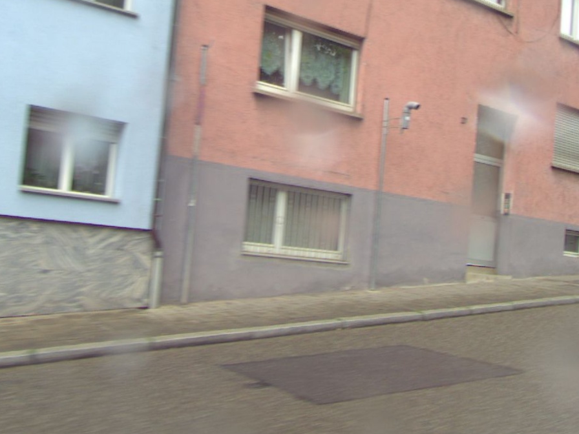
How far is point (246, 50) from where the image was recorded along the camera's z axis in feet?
32.0

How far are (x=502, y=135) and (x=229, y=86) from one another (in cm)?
704

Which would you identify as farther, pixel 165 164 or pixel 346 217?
pixel 346 217

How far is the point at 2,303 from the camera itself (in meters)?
7.52

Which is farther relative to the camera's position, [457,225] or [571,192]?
[571,192]

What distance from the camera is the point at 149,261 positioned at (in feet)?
28.5

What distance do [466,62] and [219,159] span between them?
19.8 ft

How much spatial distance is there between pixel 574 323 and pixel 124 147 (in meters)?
6.27

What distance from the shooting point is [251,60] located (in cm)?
977

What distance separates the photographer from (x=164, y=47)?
8.64 m

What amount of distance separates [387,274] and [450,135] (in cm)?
296

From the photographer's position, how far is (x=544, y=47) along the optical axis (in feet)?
47.9

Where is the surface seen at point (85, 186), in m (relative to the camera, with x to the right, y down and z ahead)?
(-2.81, -0.40, 8.45)

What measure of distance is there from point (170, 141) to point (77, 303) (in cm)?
253

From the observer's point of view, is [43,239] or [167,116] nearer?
[43,239]

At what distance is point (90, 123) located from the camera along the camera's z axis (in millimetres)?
8321

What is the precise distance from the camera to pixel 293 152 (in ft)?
34.1

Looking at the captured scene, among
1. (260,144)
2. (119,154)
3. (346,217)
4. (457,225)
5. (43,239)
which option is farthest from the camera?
(457,225)

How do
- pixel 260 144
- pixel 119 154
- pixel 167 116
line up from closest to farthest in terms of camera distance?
pixel 119 154 < pixel 167 116 < pixel 260 144

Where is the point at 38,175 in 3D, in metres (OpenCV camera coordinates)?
(-3.33, -0.52, 8.07)

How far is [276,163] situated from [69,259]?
3.65m

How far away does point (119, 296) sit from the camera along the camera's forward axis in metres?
8.49

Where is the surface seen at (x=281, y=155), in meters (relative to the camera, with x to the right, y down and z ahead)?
(-0.15, -0.95, 10.21)
